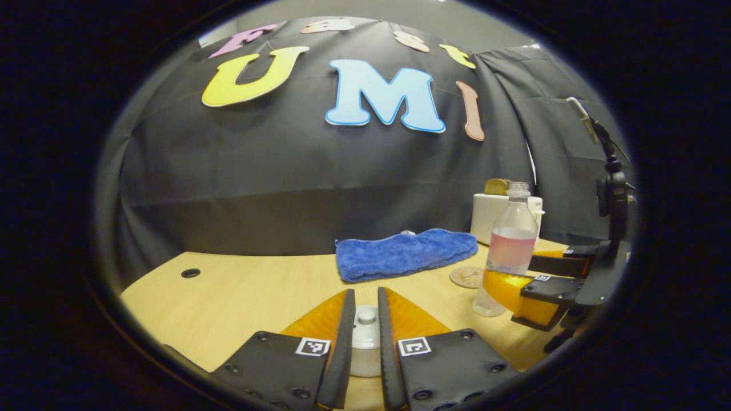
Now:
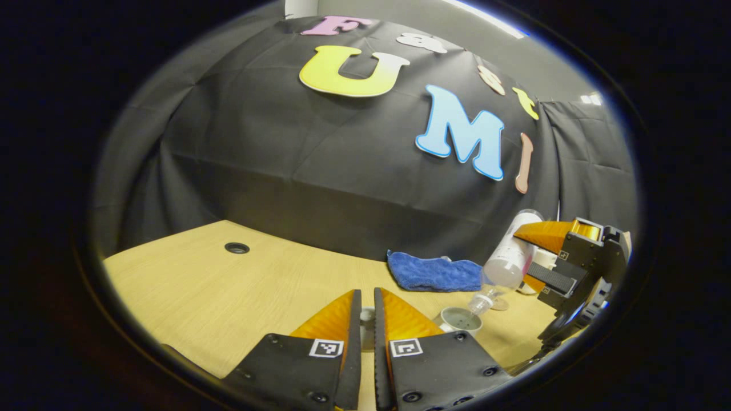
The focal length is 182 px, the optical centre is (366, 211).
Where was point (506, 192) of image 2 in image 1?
[456, 142]
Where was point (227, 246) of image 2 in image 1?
[183, 274]
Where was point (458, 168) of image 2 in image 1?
[385, 131]
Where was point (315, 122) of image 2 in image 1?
[222, 135]
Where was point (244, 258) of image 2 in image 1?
[197, 281]
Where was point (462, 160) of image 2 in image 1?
[388, 121]
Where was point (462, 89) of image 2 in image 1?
[374, 55]
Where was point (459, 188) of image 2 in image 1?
[394, 152]
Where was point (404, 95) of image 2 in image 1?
[306, 79]
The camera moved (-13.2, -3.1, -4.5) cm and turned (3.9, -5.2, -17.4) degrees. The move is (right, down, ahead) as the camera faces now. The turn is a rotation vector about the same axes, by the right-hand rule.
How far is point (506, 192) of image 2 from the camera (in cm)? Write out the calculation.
Match in image 1: (456, 142)
Lens distortion: too large to triangulate
Estimated depth ≈ 57.3 cm
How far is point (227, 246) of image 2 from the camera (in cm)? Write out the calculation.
Match in image 1: (183, 274)
Lens distortion: too large to triangulate
Estimated depth ≈ 30.5 cm
